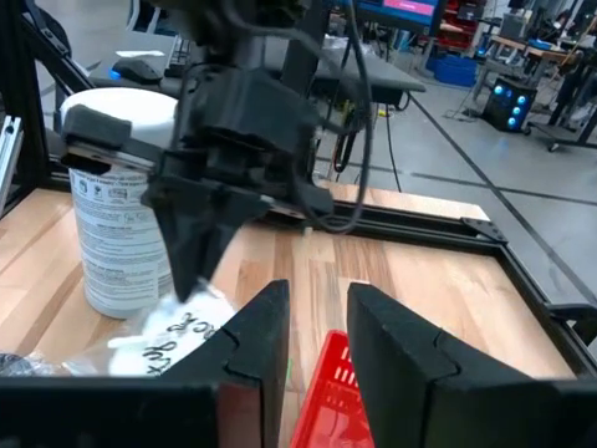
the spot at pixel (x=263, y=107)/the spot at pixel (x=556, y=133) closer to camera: the spot at pixel (x=263, y=107)
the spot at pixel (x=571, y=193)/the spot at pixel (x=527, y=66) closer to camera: the spot at pixel (x=571, y=193)
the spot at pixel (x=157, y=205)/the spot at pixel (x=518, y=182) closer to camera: the spot at pixel (x=157, y=205)
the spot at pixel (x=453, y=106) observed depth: 5.1 m
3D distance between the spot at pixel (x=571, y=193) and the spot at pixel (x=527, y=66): 2.1 m
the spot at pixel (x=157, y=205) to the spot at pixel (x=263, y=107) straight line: 0.1 m
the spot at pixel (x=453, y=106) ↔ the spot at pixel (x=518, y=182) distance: 2.0 m
